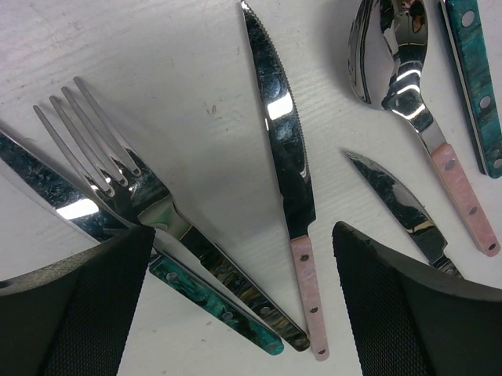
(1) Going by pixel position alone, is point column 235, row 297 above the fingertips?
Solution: no
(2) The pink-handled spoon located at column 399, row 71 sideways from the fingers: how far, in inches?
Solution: right by 2.7 inches
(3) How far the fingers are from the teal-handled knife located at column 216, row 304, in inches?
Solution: roughly 2.2 inches
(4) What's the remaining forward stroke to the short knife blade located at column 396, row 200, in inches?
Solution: roughly 1.4 inches
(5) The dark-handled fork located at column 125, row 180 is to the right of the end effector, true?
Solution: no
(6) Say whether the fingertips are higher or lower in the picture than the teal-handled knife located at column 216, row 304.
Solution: higher
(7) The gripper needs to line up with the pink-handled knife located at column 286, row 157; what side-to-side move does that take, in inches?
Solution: right by 0.9 inches
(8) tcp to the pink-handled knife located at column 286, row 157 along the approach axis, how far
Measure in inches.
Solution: roughly 1.3 inches
